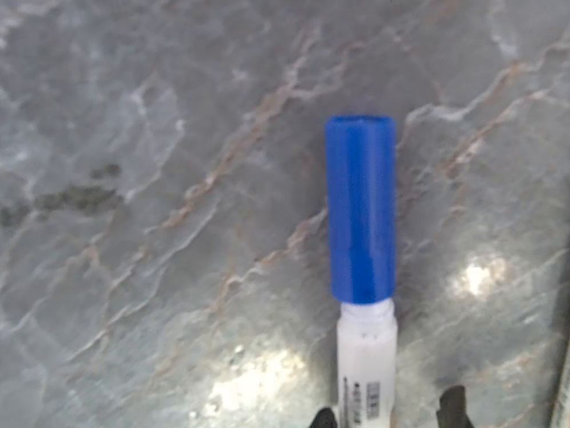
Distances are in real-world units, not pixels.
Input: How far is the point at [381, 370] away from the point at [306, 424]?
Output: 3.5 cm
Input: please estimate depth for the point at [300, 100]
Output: 7.8 cm
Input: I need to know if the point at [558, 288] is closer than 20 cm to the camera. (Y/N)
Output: Y
